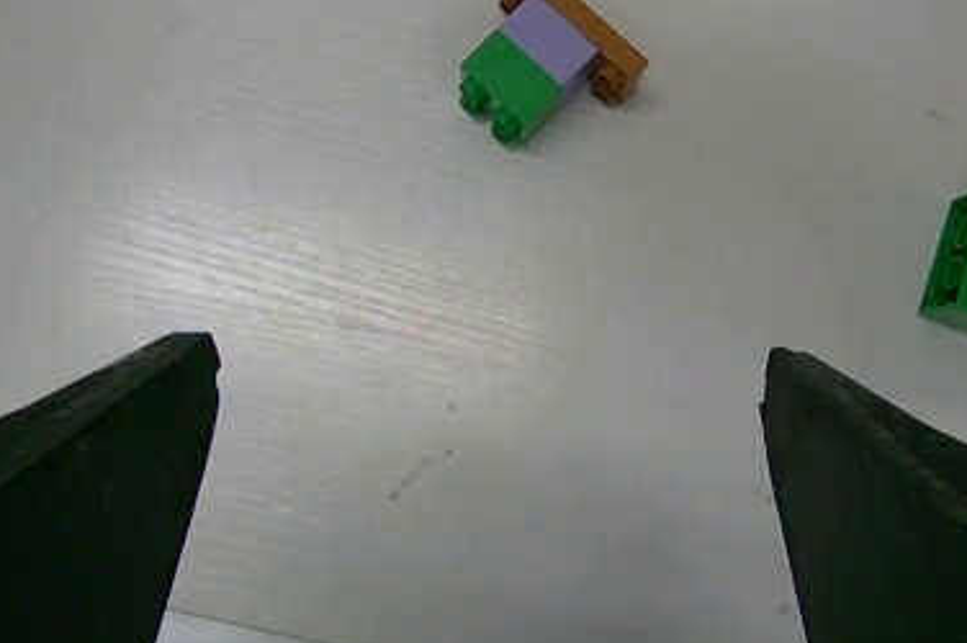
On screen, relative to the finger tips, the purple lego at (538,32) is higher.
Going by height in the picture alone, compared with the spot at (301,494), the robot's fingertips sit higher.
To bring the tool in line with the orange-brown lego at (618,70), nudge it right.
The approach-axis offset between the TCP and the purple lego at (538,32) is 20.3 centimeters.
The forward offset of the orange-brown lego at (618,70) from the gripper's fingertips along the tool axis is 19.4 centimeters.
